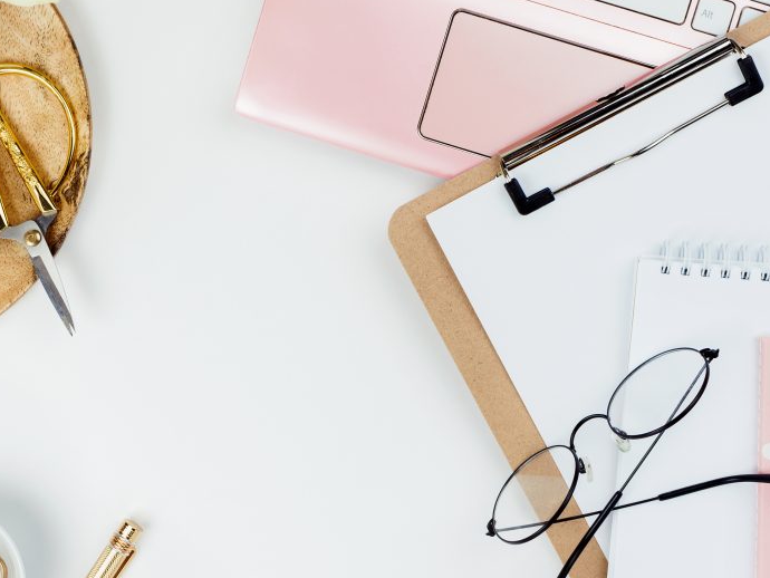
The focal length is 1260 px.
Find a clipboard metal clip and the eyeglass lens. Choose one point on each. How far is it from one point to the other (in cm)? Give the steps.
Clipboard metal clip: pixel (622, 105), depth ≈ 52.9 cm
Eyeglass lens: pixel (657, 393), depth ≈ 53.3 cm
Offset in the image plane ≈ 12.3 cm
Depth offset = 53.3 − 52.9 = 0.4 cm
Distance = √(offset in the image plane² + depth offset²) = √(12.3² + 0.4²) = 12.3 cm
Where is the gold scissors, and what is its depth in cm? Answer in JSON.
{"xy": [23, 169], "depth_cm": 53.0}
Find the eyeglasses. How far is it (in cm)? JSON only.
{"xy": [627, 423], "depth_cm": 53.7}
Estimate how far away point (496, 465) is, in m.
0.560
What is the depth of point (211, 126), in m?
0.566
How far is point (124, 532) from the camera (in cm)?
55.7
